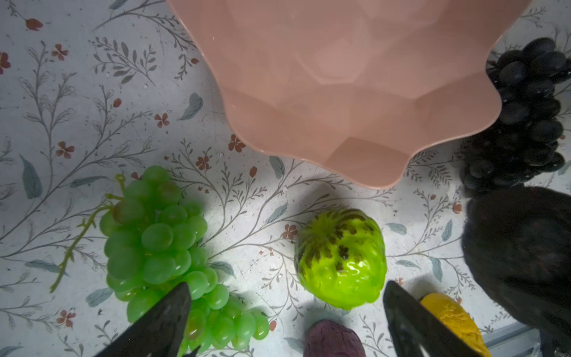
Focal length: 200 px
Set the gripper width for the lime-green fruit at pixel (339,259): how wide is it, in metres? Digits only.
0.068
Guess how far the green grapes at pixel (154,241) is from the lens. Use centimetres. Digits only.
12.7
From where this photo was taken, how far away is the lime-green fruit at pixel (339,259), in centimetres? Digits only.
13.8
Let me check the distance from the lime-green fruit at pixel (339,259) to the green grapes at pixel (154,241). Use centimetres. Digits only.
12.2
